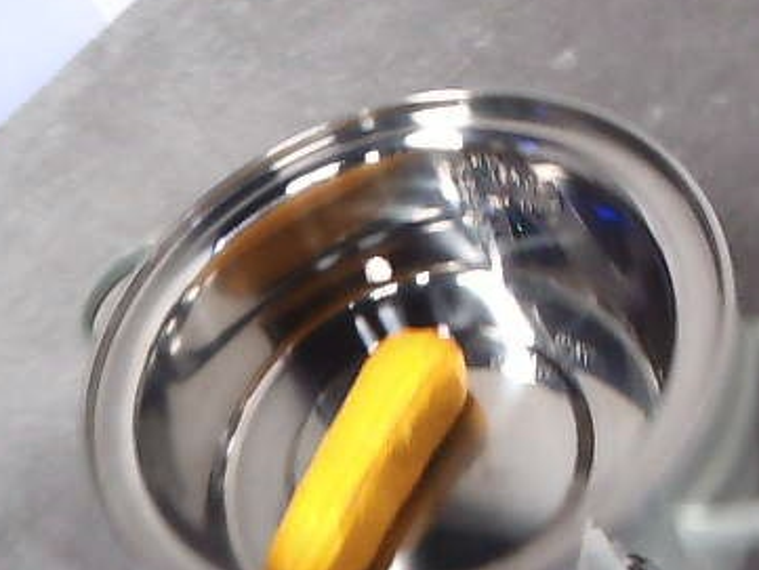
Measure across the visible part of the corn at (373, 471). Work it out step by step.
Real size ~ 4.4 cm
Edges: (320, 440), (413, 494)
Size in pixels = sqrt((413 - 320)**2 + (494 - 440)**2) = 108 px
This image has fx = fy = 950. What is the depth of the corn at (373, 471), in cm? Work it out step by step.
Depth = focal length * real size / size in pixels = 950 * 4.4 / 108 = 38.7 cm
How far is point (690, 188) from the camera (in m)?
0.308
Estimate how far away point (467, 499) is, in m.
0.394
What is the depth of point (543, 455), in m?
0.392
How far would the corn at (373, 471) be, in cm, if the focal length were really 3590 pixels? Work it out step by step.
Depth = focal length * real size / size in pixels = 3590 * 4.4 / 108 = 146.3 cm
